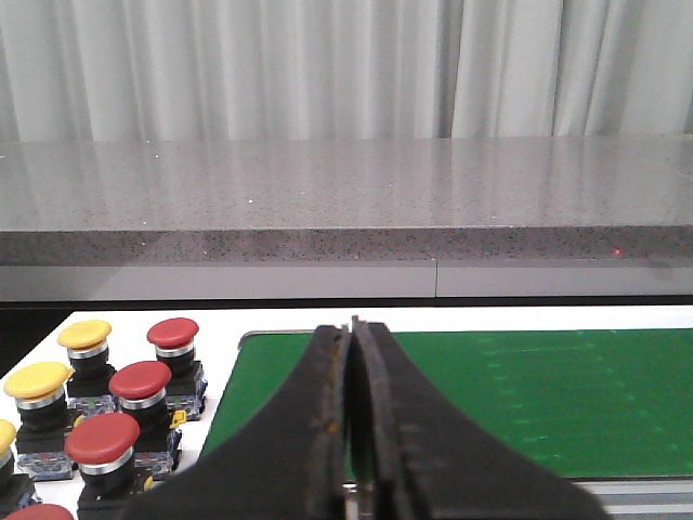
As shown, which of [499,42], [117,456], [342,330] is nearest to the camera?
[342,330]

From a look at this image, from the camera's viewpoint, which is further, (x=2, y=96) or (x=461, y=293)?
(x=2, y=96)

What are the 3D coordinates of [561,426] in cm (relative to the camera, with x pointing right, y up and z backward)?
(12.3, -10.9, -30.7)

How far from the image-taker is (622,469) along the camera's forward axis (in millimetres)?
274

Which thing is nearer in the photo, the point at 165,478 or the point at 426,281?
the point at 165,478

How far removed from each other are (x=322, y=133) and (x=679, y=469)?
88.3 centimetres

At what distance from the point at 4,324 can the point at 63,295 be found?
88 millimetres

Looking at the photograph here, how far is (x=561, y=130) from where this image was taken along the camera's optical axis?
1120mm

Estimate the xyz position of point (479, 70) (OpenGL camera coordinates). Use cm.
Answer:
(24.9, 31.1, -100.7)

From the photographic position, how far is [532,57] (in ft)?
3.285

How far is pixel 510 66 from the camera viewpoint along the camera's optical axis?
100.7 cm

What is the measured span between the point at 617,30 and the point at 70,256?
101.4cm

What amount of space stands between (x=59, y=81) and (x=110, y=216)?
53.8cm

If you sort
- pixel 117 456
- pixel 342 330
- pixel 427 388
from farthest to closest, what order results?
pixel 117 456 → pixel 342 330 → pixel 427 388

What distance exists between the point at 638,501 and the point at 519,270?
33.6 centimetres

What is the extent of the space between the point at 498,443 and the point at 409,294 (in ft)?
1.768

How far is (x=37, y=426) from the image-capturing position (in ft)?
1.158

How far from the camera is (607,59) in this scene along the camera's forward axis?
3.440 ft

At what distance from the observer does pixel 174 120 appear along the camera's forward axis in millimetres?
1029

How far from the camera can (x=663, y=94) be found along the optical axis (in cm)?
107.9

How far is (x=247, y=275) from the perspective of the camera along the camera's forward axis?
23.58 inches

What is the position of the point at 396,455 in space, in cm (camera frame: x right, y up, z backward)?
(0.6, -2.8, -6.8)

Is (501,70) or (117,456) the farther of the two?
(501,70)
